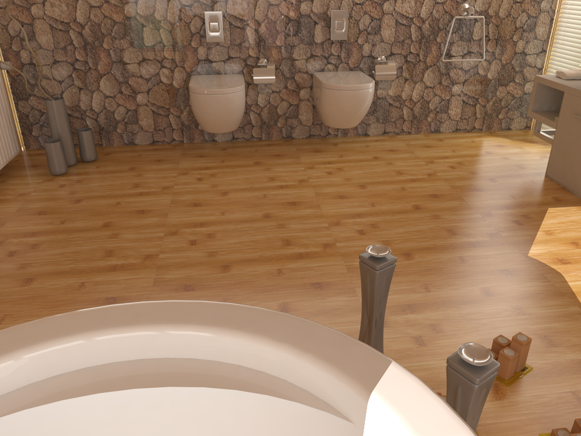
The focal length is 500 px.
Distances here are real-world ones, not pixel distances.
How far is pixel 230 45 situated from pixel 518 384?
2.86m

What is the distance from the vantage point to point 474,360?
1025mm

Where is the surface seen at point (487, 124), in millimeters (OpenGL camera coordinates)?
(1584, 757, -4054)

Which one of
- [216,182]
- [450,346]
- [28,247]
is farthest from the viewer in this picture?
[216,182]

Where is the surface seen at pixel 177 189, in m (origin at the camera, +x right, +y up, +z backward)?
(-0.68, 0.17, -3.03)

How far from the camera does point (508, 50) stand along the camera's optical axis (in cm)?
382

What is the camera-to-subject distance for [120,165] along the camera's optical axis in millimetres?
3411

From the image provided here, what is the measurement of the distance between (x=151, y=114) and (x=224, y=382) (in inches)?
128

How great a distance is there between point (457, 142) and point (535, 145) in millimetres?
569

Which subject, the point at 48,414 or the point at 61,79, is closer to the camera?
the point at 48,414

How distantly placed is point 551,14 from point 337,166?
2.03 meters

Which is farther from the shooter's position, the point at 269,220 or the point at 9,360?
the point at 269,220

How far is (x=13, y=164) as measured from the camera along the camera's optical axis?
11.3 ft

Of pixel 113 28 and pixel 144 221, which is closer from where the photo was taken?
pixel 144 221

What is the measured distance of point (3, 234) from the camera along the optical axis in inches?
99.3

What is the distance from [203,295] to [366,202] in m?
1.20

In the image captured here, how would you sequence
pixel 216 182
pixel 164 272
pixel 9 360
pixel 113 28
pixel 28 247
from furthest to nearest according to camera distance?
pixel 113 28, pixel 216 182, pixel 28 247, pixel 164 272, pixel 9 360

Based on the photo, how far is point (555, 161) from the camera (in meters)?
3.10

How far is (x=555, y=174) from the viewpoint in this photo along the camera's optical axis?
310 centimetres

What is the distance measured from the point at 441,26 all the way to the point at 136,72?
2.23 metres

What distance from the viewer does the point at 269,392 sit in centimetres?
72

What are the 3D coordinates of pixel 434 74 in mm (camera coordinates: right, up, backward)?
(1093, 1093, -3824)

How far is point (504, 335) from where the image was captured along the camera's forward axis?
1.81 metres
